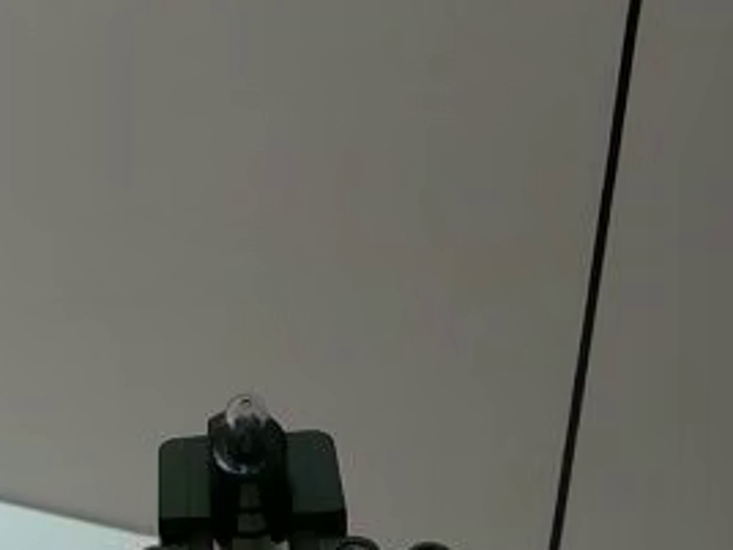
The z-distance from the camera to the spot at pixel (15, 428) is 52.4 cm.
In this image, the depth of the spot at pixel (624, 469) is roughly 47.1 cm.
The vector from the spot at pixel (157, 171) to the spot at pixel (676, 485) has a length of 24.9 cm.
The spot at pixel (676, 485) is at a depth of 47.0 cm.
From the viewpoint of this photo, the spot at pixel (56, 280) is 48.3 cm away.
